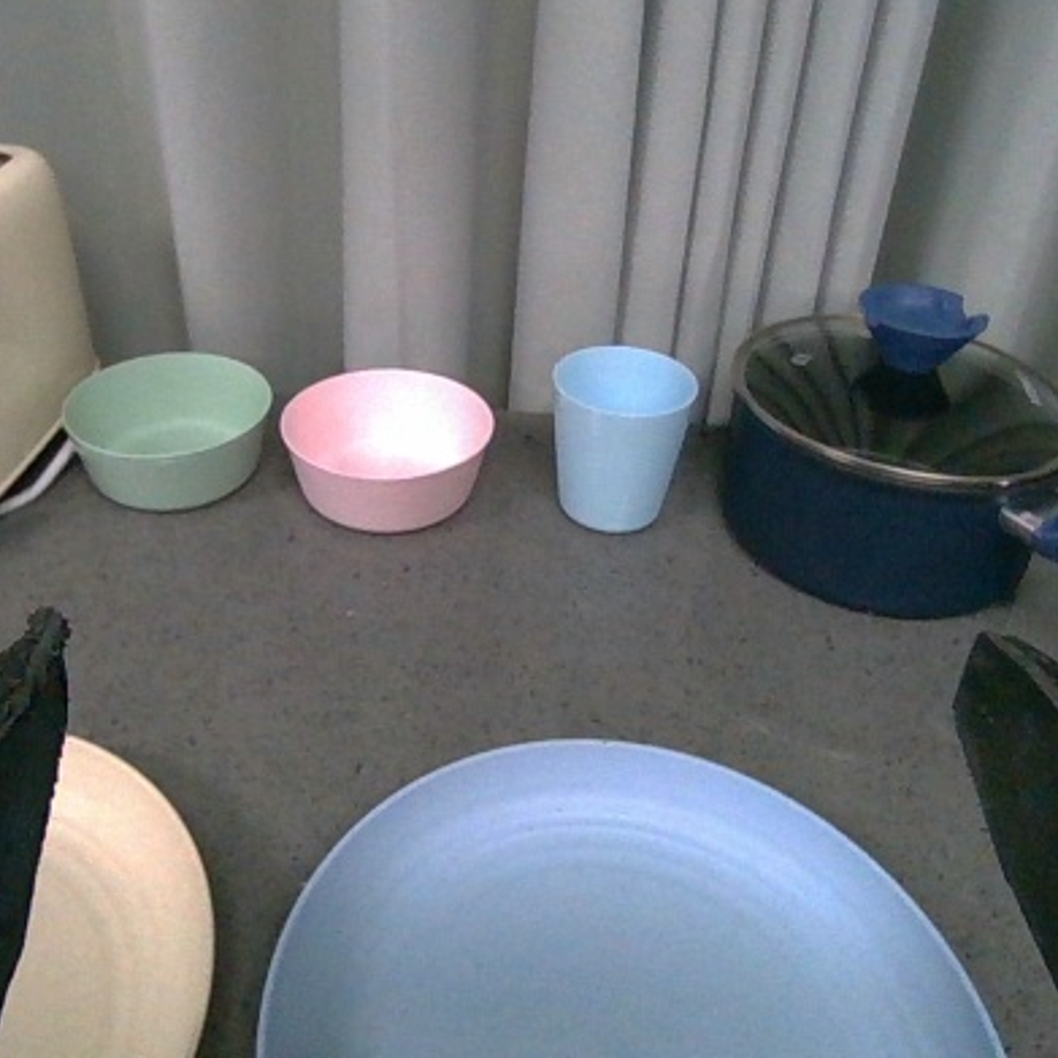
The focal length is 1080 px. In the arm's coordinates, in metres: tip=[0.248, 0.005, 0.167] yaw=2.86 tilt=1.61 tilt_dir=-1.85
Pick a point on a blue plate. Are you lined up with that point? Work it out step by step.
Blue plate: at (629, 924)
Spot straight below the gripper: below the image
Offset right in the image ~ 0.060 m
Offset up in the image ~ 0.175 m
Image right, in the arm's axes = (cos(yaw), sin(yaw)) = (cos(2.86), sin(2.86)) = (-0.961, 0.278)
Image up, in the arm's axes = (-sin(yaw), cos(yaw)) = (-0.278, -0.961)
Move = offset right * image right + offset up * image up = 0.060 * (-0.961, 0.278) + 0.175 * (-0.278, -0.961) = (-0.106, -0.151) m
Goal = tip + move = (0.248, 0.005) + (-0.106, -0.151) = (0.142, -0.146) m
Length of the move = sqrt((-0.106)**2 + (-0.151)**2) = 0.184 m
Lined up (within 0.02 m)? 0.184 >= 0.02, so no
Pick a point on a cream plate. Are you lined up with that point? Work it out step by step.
Cream plate: at (133, 886)
Spot straight below the gripper: below the image
Offset right in the image ~ -0.113 m
Offset up in the image ~ 0.175 m
Image right, in the arm's axes = (cos(yaw), sin(yaw)) = (cos(2.86), sin(2.86)) = (-0.961, 0.278)
Image up, in the arm's axes = (-sin(yaw), cos(yaw)) = (-0.278, -0.961)
Move = offset right * image right + offset up * image up = -0.113 * (-0.961, 0.278) + 0.175 * (-0.278, -0.961) = (0.060, -0.200) m
Goal = tip + move = (0.248, 0.005) + (0.060, -0.200) = (0.308, -0.195) m
Length of the move = sqrt(0.060**2 + (-0.200)**2) = 0.209 m
Lined up (within 0.02 m)? 0.209 >= 0.02, so no
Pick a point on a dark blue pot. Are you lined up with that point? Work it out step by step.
Dark blue pot: at (899, 466)
Spot straight below the gripper: below the image
Offset right in the image ~ 0.205 m
Offset up in the image ~ 0.345 m
Image right, in the arm's axes = (cos(yaw), sin(yaw)) = (cos(2.86), sin(2.86)) = (-0.961, 0.278)
Image up, in the arm's axes = (-sin(yaw), cos(yaw)) = (-0.278, -0.961)
Move = offset right * image right + offset up * image up = 0.205 * (-0.961, 0.278) + 0.345 * (-0.278, -0.961) = (-0.293, -0.275) m
Goal = tip + move = (0.248, 0.005) + (-0.293, -0.275) = (-0.045, -0.270) m
Length of the move = sqrt((-0.293)**2 + (-0.275)**2) = 0.402 m
Lined up (within 0.02 m)? 0.402 >= 0.02, so no
